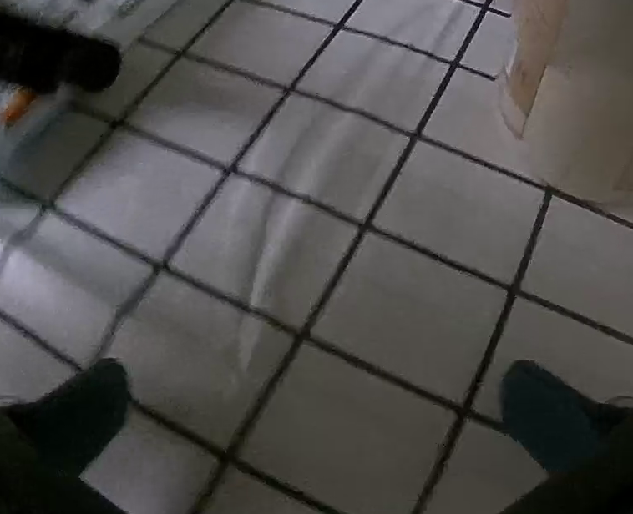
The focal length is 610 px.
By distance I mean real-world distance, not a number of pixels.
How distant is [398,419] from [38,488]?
0.105m

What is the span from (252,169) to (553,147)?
94 mm

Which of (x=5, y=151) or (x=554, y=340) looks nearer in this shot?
(x=554, y=340)

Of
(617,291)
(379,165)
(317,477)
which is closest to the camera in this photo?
(317,477)

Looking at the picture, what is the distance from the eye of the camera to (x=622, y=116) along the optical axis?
0.152 metres

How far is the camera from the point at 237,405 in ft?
0.520

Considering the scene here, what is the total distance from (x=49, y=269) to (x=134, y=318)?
3.4 centimetres

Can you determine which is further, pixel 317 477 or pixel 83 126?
pixel 83 126

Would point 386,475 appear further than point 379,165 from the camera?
No

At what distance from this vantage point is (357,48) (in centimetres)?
22.4

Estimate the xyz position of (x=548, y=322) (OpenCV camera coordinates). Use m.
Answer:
(0.065, 0.019, 0.168)

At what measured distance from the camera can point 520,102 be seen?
0.180 meters

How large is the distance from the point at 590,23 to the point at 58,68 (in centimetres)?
14.0

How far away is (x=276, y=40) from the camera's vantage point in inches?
8.94

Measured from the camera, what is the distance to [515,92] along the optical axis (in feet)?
0.594

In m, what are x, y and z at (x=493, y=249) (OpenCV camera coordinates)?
(0.052, -0.002, 0.180)

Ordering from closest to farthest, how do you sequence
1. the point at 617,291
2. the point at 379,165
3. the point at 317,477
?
the point at 317,477, the point at 617,291, the point at 379,165

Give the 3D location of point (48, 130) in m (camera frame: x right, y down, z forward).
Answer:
(-0.097, -0.045, 0.208)

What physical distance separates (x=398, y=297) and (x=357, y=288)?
0.039 feet

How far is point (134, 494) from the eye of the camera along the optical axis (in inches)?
5.77

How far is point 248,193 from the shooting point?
19.2cm

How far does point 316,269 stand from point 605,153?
91 mm

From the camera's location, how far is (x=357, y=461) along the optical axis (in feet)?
0.495
